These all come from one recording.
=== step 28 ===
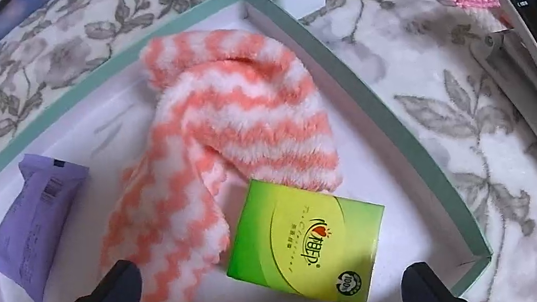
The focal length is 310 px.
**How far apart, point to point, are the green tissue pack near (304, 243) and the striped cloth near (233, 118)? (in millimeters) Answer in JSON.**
{"result_mm": 64}

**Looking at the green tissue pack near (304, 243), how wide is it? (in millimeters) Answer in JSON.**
{"result_mm": 63}

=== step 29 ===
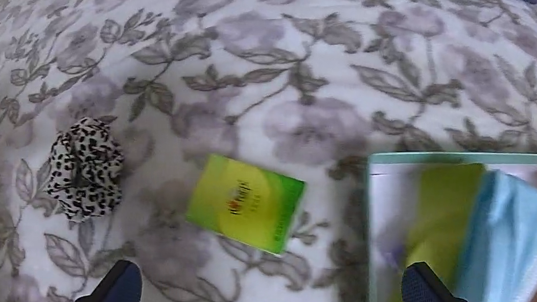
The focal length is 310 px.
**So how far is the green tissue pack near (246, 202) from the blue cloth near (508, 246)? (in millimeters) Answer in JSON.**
{"result_mm": 149}

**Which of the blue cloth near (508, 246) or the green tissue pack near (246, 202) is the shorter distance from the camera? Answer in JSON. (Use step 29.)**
{"result": "blue cloth"}

